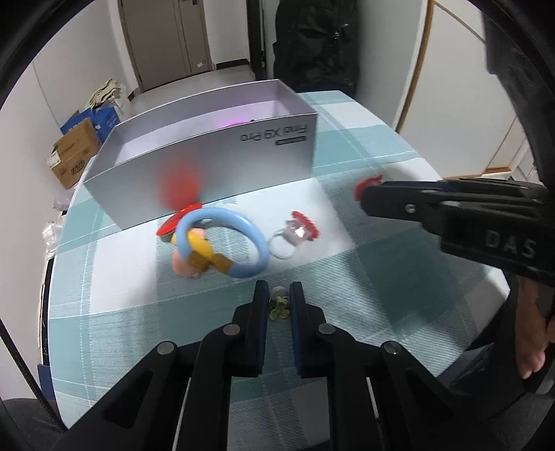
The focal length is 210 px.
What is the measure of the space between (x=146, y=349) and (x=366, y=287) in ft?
0.49

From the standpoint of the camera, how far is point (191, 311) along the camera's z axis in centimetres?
12.2

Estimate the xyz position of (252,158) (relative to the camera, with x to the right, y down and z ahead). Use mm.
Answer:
(-18, -56, 145)

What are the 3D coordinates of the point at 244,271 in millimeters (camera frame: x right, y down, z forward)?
(-18, 19, 115)

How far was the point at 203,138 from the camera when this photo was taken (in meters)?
0.12

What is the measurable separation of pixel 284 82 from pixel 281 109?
0.36m

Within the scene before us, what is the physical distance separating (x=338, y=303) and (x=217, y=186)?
0.397 ft

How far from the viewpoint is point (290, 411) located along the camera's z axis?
8.9 centimetres

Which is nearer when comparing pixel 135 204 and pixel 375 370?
pixel 375 370

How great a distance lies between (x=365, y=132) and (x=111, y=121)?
4.313ft

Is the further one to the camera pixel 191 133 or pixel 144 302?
pixel 191 133

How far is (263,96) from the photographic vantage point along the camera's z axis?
189mm

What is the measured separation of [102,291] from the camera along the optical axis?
0.13 m

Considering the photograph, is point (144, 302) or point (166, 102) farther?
point (166, 102)

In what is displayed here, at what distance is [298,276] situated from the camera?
133 mm

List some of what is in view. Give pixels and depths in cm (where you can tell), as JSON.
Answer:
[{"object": "small yellow-green charm", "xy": [279, 305], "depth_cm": 11.9}, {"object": "red disc", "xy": [179, 217]}, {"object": "blue bangle", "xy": [222, 239]}, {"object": "red flower", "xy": [300, 231], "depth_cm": 14.3}]

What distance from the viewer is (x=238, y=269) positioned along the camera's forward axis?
113mm

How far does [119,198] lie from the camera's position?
0.430 ft
